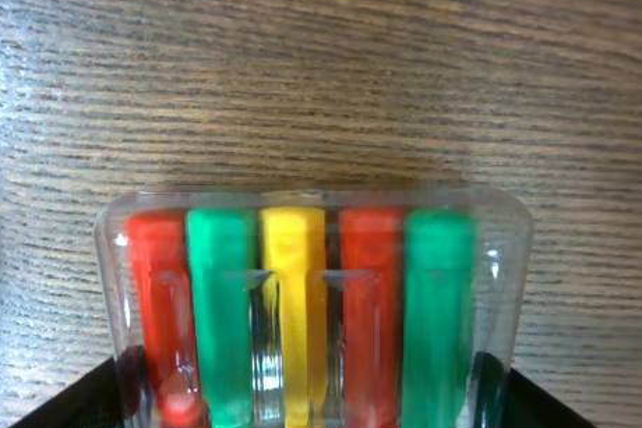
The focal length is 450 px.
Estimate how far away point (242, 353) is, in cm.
7.8
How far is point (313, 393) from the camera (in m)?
0.080
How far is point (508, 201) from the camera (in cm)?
9.4
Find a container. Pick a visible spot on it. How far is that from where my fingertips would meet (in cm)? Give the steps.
Where the fingertips would meet: at (308, 372), depth ≈ 9.5 cm
Container: at (311, 306), depth ≈ 7.7 cm
Forward = object depth − fingertip depth = 7.7 − 9.5 = -1.8 cm
Right of the fingertips ≈ 0.1 cm
Down from the fingertips ≈ -1.8 cm
Distance = √(forward² + right² + down²) = √((-1.8)² + 0.1² + (-1.8)²) = 2.5 cm
